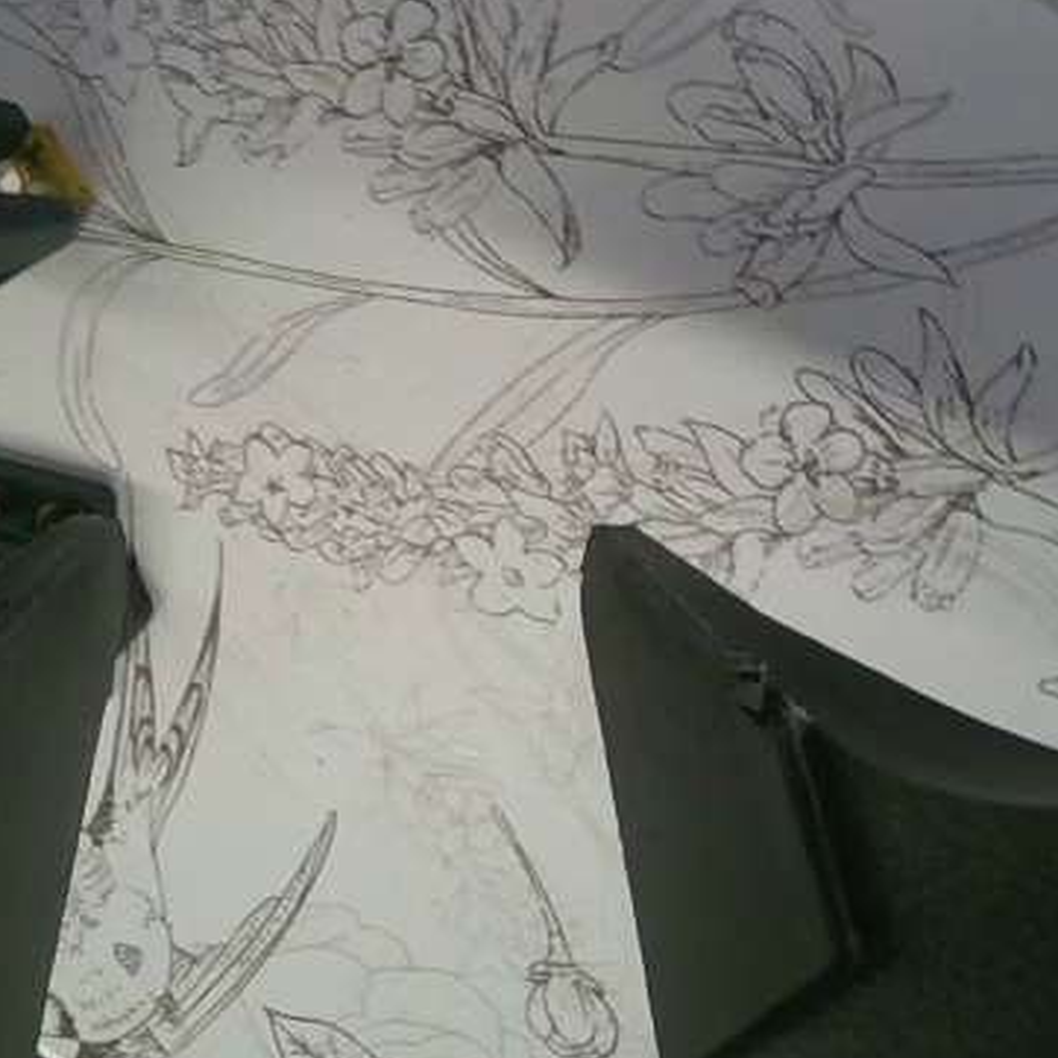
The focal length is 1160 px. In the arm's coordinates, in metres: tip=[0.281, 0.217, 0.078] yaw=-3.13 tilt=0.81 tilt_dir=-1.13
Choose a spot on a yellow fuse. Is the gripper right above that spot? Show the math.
Yellow fuse: pixel (45, 165)
Going straight down, the gripper lands at: (499, 449)
Error right in the picture ~ -0.098 m
Error up in the picture ~ 0.054 m
Picture right, in the arm's axes = (cos(yaw), sin(yaw)) = (cos(-3.13), sin(-3.13)) = (-1.000, -0.012)
Picture up, in the arm's axes = (-sin(yaw), cos(yaw)) = (0.012, -1.000)
Move = error right * picture right + error up * picture up = -0.098 * (-1.000, -0.012) + 0.054 * (0.012, -1.000) = (0.099, -0.053) m
Target = tip + move = (0.281, 0.217) + (0.099, -0.053) = (0.380, 0.164) m
Distance to move = sqrt(0.099**2 + (-0.053)**2) = 0.112 m
Lined up (within 0.02 m)? 0.112 >= 0.02, so no
